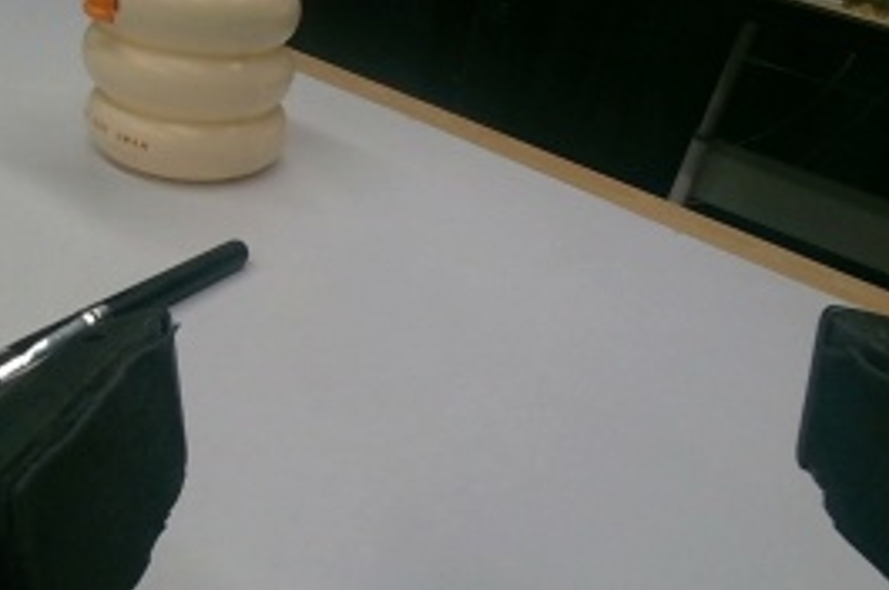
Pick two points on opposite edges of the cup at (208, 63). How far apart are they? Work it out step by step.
Physical size ≈ 10.0 cm
Edge pixels: (80, 50), (294, 72)
Apparent size = √((294 - 80)² + (72 - 50)²) = 215 px
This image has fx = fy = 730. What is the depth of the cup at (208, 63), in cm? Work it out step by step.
Depth = focal length × physical size / apparent size = 730 × 10.0 / 215 = 34.0 cm
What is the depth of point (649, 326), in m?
0.341
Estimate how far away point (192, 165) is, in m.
0.361
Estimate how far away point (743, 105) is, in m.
1.583
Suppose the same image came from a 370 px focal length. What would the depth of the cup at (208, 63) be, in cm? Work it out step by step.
Depth = focal length × physical size / apparent size = 370 × 10.0 / 215 = 17.2 cm
